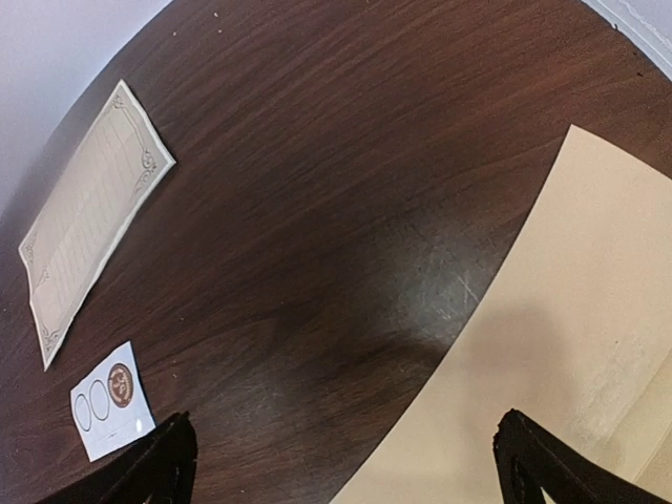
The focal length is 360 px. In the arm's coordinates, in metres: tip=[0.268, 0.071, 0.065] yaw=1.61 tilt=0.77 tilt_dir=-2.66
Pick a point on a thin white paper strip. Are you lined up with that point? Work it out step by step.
Thin white paper strip: at (120, 162)
Going straight down, the gripper lands at: (399, 406)
Offset right in the picture ~ -0.234 m
Offset up in the picture ~ 0.178 m
Picture right, in the arm's axes = (cos(yaw), sin(yaw)) = (cos(1.61), sin(1.61)) = (-0.039, 0.999)
Picture up, in the arm's axes = (-sin(yaw), cos(yaw)) = (-0.999, -0.039)
Move = offset right * picture right + offset up * picture up = -0.234 * (-0.039, 0.999) + 0.178 * (-0.999, -0.039) = (-0.169, -0.241) m
Goal = tip + move = (0.268, 0.071) + (-0.169, -0.241) = (0.099, -0.170) m
Length of the move = sqrt((-0.169)**2 + (-0.241)**2) = 0.294 m
Lined up (within 0.02 m)? 0.294 >= 0.02, so no
